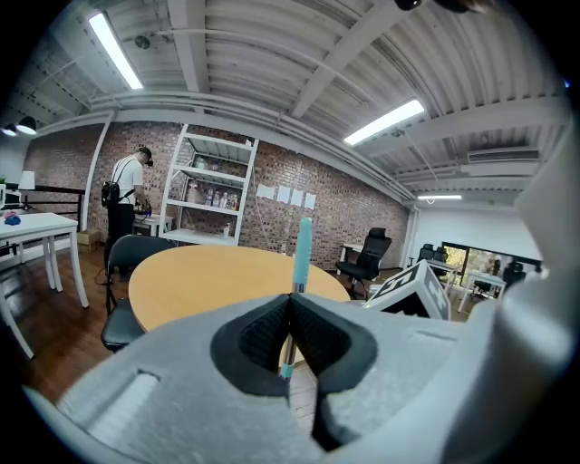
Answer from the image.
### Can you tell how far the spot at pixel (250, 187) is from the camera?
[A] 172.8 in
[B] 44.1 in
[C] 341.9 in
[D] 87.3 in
[D]

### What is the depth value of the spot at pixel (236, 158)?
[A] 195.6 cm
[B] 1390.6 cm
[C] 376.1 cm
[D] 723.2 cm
[A]

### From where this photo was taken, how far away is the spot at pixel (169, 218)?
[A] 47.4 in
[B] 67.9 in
[B]

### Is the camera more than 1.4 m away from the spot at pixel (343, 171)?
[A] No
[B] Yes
[B]

